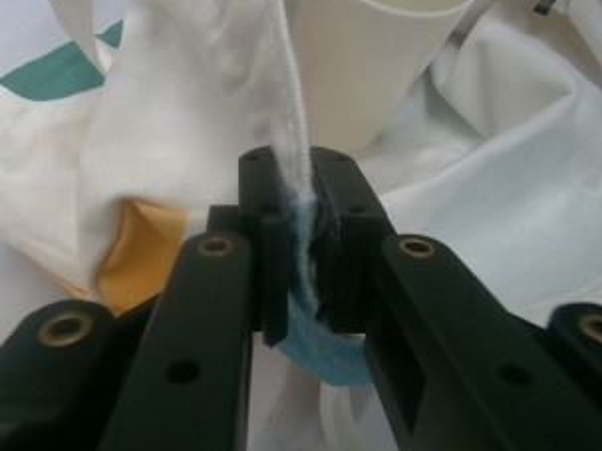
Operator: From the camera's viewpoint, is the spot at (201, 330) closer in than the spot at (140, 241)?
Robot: Yes
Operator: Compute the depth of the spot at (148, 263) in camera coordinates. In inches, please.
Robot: Approximately 6.3 inches
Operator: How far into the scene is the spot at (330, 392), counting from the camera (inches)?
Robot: Approximately 7.5 inches
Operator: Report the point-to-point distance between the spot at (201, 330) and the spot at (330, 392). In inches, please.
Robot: Approximately 5.8 inches
